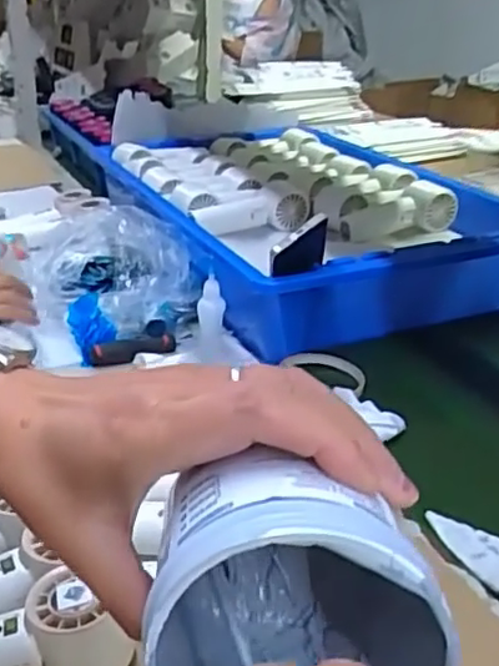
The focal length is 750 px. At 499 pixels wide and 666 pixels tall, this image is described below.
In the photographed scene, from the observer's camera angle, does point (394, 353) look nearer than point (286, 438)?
No

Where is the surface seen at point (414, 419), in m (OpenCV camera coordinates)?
(0.159, 0.085, 0.738)

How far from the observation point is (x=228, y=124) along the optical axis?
52.10 inches

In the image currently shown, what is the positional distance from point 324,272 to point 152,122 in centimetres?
70.1

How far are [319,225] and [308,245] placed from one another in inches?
1.14

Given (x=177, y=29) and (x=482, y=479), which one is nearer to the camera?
(x=482, y=479)

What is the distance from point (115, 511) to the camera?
0.280 meters

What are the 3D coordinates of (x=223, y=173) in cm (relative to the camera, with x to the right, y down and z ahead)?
(-3.8, -22.8, 109.3)

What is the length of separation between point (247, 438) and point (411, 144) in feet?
4.871

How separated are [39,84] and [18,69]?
0.216 ft

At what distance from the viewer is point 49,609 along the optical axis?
1.369 ft

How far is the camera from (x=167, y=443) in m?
0.261

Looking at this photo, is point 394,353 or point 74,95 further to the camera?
point 74,95

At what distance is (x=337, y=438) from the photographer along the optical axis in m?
0.256

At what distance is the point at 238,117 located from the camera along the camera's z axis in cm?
132.8

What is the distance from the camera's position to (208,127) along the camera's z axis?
1.321 metres

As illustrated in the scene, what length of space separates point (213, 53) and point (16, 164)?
0.581 metres

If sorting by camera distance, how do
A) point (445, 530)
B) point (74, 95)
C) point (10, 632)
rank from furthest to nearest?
point (74, 95)
point (445, 530)
point (10, 632)

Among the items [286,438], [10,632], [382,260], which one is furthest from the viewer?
[382,260]

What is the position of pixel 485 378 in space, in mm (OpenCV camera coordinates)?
(238, 47, 780)

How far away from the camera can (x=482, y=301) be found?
0.903 m

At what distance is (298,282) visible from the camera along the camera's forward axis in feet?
2.422

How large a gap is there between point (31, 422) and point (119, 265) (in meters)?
0.670
